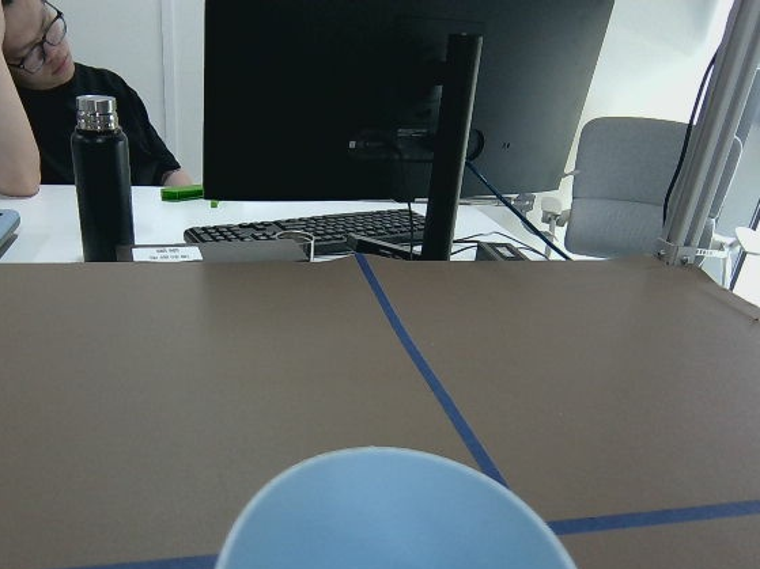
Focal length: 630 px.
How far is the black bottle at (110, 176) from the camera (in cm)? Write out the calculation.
Actual size ≈ 6.8 cm
Edge pixels: (75, 180), (130, 175)
Size in pixels = √((130 - 75)² + (180 - 175)²) = 55 px
Distance from the camera = focal length × actual size / size in pixels = 630 × 6.8 / 55 = 77.9 cm
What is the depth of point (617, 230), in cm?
190.2
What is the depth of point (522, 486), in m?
0.368
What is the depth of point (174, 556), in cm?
30.4
